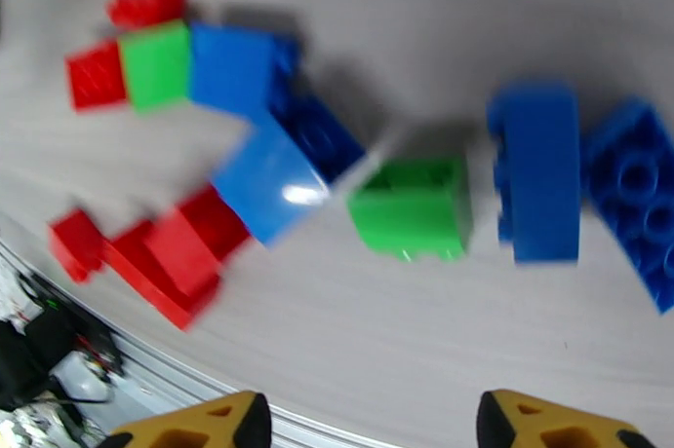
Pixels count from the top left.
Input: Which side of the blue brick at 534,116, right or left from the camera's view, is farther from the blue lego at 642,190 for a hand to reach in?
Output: left
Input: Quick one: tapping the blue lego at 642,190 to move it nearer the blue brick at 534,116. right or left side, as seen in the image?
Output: right
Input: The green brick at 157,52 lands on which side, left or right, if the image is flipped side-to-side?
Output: right
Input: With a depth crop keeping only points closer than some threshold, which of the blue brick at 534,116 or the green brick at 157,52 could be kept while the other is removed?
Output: the blue brick
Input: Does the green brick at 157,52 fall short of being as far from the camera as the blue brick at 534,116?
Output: no
